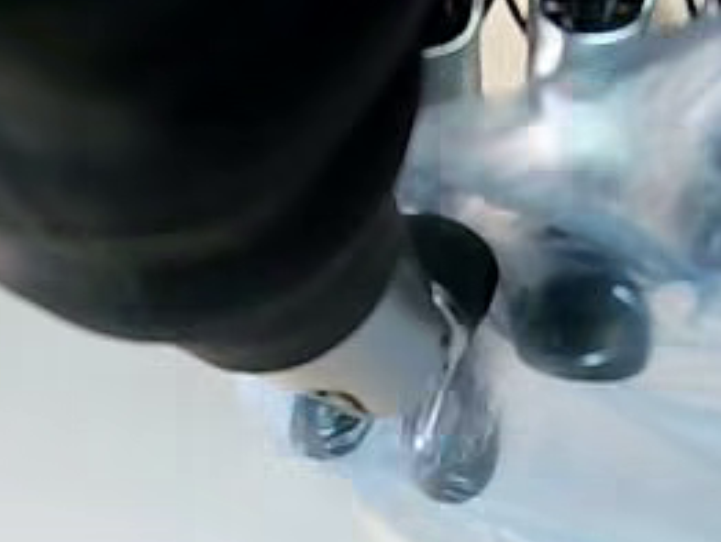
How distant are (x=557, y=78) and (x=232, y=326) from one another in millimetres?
68

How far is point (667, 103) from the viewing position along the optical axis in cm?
13.3

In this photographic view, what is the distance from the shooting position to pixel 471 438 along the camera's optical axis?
7.05 inches

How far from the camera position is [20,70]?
0.056 meters

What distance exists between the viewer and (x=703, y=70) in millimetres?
135

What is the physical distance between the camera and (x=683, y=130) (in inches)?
5.96

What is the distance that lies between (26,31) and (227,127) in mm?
14

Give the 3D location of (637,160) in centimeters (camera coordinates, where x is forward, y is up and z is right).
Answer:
(13.4, 1.6, 4.2)

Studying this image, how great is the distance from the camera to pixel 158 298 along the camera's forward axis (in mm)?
79

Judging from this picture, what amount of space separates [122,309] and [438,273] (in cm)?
5.7

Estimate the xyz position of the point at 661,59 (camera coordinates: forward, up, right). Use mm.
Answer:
(131, 31, 44)

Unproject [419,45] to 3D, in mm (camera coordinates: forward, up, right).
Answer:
(82, 20, 5)

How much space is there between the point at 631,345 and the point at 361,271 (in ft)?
0.177

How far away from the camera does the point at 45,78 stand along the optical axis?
5.7 centimetres

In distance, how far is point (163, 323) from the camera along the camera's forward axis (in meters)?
0.084

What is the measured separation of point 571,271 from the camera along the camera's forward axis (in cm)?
12.3

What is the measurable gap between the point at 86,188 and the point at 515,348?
0.079 meters
